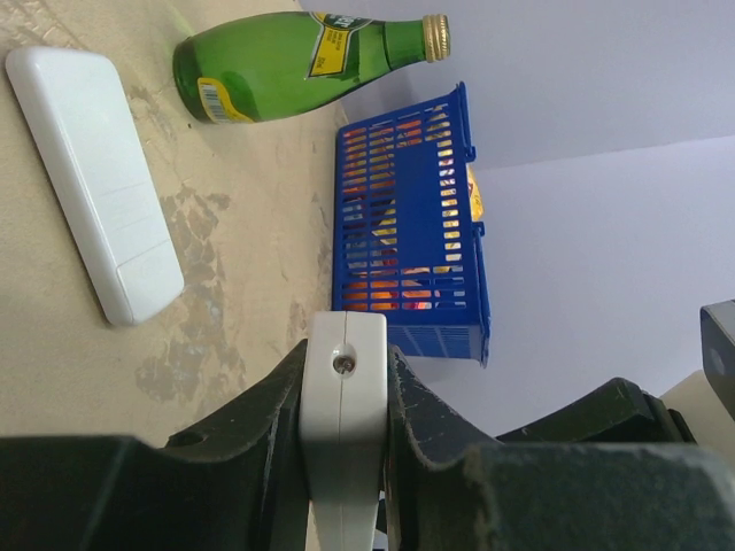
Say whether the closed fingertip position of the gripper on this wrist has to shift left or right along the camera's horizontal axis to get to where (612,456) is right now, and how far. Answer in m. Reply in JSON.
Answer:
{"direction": "right", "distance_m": 0.026}

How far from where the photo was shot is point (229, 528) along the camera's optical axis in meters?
0.056

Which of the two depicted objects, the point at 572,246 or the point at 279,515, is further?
the point at 572,246

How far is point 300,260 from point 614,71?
594mm

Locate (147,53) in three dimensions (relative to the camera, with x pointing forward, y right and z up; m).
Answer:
(0.281, -0.144, 0.143)

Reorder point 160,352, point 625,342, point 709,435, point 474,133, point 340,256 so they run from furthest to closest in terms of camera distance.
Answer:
point 474,133, point 625,342, point 340,256, point 160,352, point 709,435

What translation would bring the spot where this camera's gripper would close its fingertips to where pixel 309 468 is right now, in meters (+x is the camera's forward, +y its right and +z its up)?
(-0.040, -0.008, -0.022)

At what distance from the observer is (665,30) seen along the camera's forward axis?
0.641 metres

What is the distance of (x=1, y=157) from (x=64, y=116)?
0.030m

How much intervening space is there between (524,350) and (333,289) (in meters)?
0.393

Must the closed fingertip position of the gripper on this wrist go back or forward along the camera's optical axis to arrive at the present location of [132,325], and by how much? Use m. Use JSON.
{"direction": "forward", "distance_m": 0.082}

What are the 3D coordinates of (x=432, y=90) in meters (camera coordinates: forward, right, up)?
(0.747, 0.097, 0.317)

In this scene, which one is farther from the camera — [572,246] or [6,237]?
[572,246]

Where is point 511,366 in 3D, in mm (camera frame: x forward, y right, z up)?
(806, 247, -158)

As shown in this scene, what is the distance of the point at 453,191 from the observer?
2.017 feet

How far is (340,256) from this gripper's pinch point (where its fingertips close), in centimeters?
50.1

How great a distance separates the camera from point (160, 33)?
29.4 cm

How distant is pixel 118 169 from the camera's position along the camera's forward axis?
22.5cm

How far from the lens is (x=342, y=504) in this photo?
0.123m

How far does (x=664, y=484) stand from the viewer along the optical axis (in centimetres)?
3.1

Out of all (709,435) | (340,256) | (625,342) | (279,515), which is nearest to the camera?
(279,515)

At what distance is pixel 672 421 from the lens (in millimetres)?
180

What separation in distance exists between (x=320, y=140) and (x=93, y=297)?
18.52 inches

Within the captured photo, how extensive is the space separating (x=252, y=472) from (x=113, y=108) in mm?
229

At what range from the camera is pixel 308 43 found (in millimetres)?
285

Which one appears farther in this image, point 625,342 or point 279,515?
point 625,342

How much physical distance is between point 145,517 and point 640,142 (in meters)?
1.049
